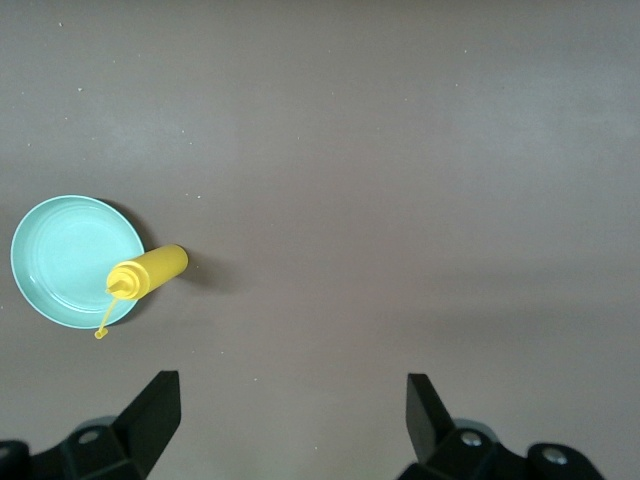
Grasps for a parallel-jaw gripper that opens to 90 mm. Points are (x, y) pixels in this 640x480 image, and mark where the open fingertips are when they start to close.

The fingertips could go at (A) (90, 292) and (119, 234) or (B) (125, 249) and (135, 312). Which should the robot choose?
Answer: B

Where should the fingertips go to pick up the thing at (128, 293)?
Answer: [[117, 254], [145, 305]]

